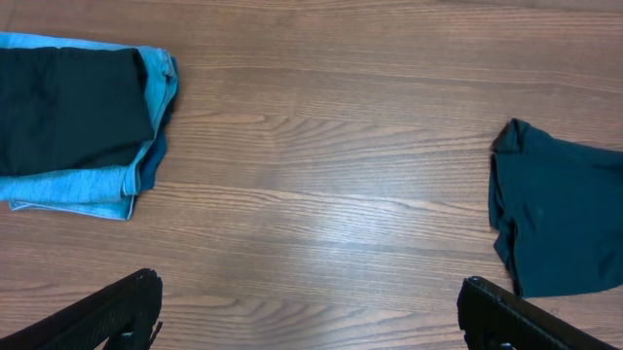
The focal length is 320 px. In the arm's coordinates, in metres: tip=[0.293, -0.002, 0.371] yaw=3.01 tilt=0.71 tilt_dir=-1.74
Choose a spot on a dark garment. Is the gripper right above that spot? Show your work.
Dark garment: at (76, 124)
Where the gripper would land: (303, 262)
Error right in the picture: about -0.290 m
Error up in the picture: about 0.168 m
Picture right, in the arm's axes = (cos(yaw), sin(yaw)) = (cos(3.01), sin(3.01)) = (-0.991, 0.131)
Picture up, in the arm's axes = (-sin(yaw), cos(yaw)) = (-0.131, -0.991)
Move = error right * picture right + error up * picture up = -0.290 * (-0.991, 0.131) + 0.168 * (-0.131, -0.991) = (0.265, -0.204) m
Goal = tip + move = (0.293, -0.002) + (0.265, -0.204) = (0.558, -0.206) m
Length of the move = sqrt(0.265^2 + (-0.204)^2) = 0.334 m
Lined up (within 0.02 m)? 0.334 >= 0.02, so no
